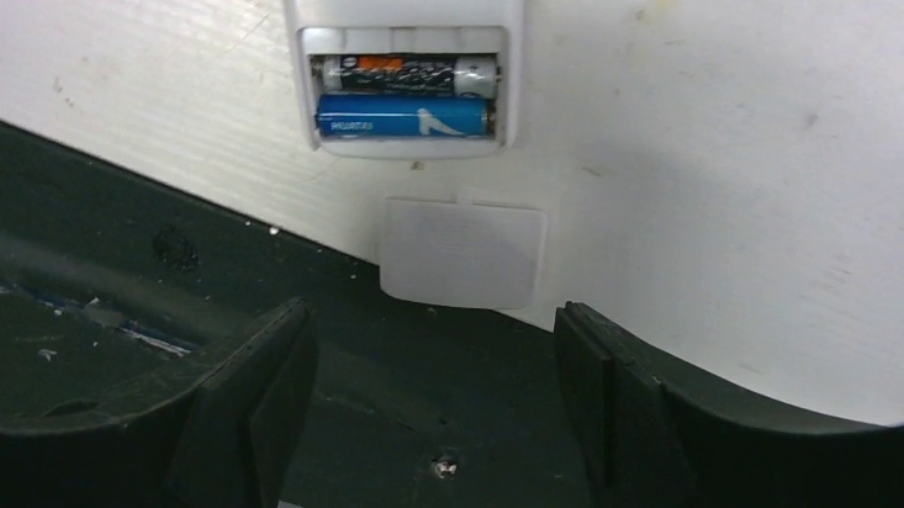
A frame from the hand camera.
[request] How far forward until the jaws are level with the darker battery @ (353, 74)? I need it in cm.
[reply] 3.1
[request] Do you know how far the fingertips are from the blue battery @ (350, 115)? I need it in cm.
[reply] 5.6
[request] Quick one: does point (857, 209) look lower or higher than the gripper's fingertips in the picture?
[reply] higher
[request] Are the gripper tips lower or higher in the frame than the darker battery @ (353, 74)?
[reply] lower
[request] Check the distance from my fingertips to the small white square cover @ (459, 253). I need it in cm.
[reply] 2.4
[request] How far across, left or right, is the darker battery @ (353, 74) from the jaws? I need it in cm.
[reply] left 1.9
